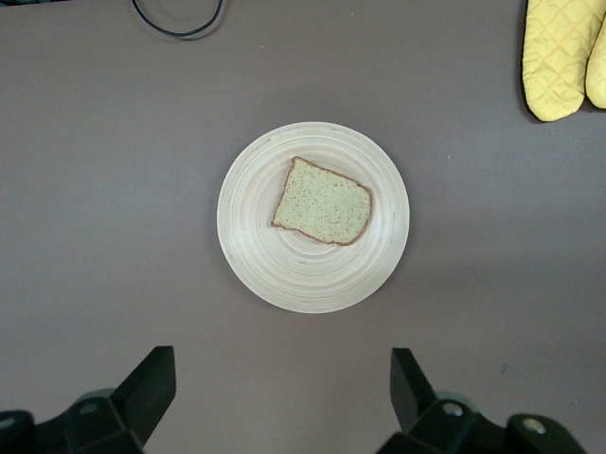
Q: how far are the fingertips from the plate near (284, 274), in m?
Around 0.438 meters, I'd say.
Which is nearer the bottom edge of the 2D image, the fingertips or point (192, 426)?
Point (192, 426) is nearer the bottom of the 2D image than the fingertips.
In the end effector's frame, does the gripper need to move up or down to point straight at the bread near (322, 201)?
Go up.
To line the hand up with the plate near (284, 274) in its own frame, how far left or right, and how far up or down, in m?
Move the gripper 0.026 meters left and 0.048 meters down.
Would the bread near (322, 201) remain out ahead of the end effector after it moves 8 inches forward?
Yes.
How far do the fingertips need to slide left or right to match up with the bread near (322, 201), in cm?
Best guess: 3.5 centimeters right.
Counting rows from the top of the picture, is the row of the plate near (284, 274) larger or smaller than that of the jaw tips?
The row number is smaller for the plate near (284, 274).
